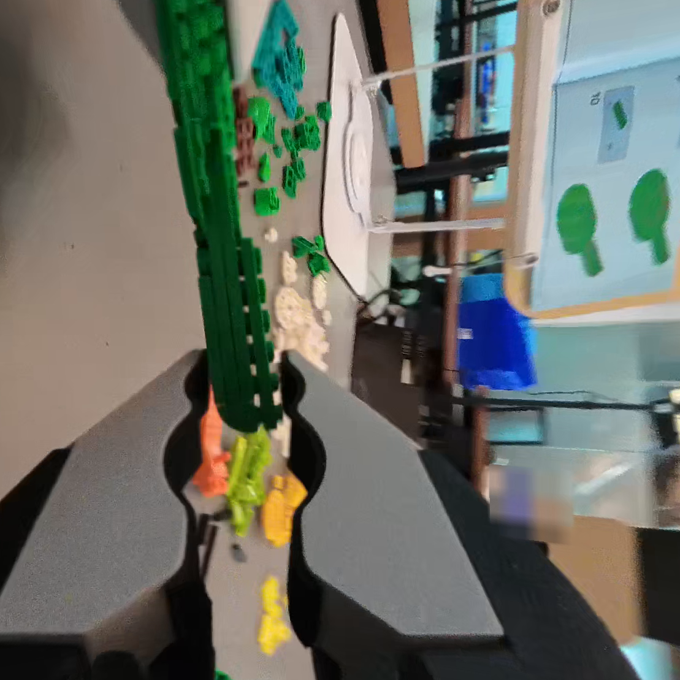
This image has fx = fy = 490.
How far is the white-based holder at (352, 152) from me, looking through this camera? I need it in metres. No need to be exact.
Answer: Looks like 0.51 m.
Where along the depth axis is the spot at pixel (418, 533), counting from the camera? I need it in metres. No need to be exact.
Answer: The spot at pixel (418, 533) sits about 0.08 m away.
Measure the straight-line distance from the green assembly at (213, 191) to the spot at pixel (418, 533). I need it in metres. No need to be exact.
Answer: Estimated: 0.09 m.
Distance of the open instruction booklet at (645, 127) relative to the white-based holder at (352, 152)? I need it in metres. No need to be exact.
Answer: Best guess: 0.24 m.
The open instruction booklet at (645, 127) vs the green assembly at (213, 191): is the first one nearer the camera? Yes or no?
Answer: No
How far would I have to move to get from the spot at pixel (560, 82) to the spot at pixel (623, 262) in a straight line? I need it in metres. No need to be exact.
Answer: Straight line: 0.18 m.
Next: the spot at pixel (381, 259) or the spot at pixel (533, 292), which is closer to the camera?
Answer: The spot at pixel (533, 292) is closer.
